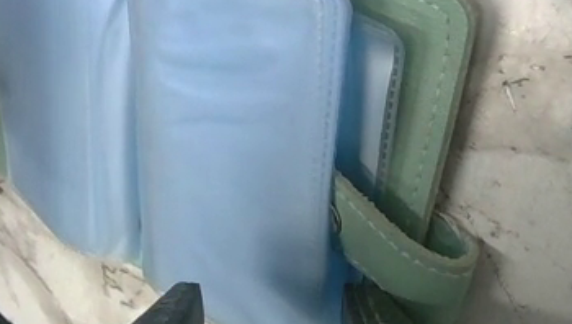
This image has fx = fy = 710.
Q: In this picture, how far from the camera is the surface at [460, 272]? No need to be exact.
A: 12 cm
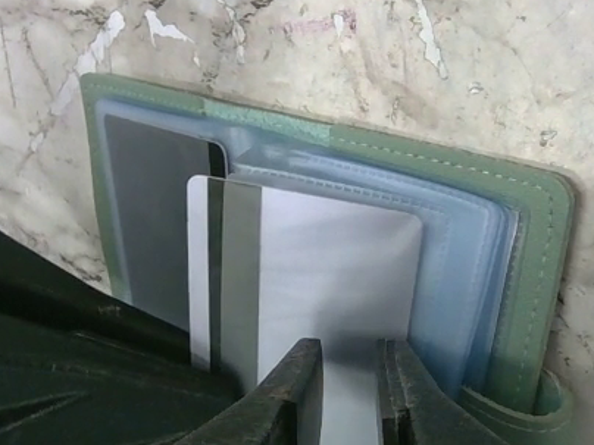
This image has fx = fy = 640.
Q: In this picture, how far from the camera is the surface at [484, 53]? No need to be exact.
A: 12 cm
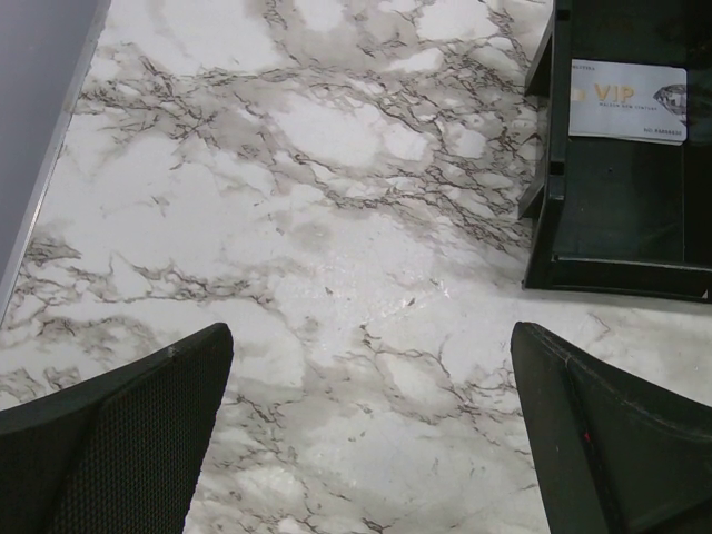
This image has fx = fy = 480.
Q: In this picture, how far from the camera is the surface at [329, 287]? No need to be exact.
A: 33 cm
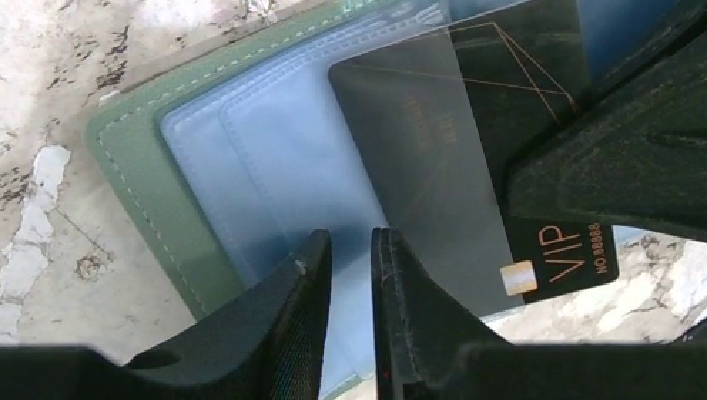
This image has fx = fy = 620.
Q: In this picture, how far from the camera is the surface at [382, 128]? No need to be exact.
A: 14 cm
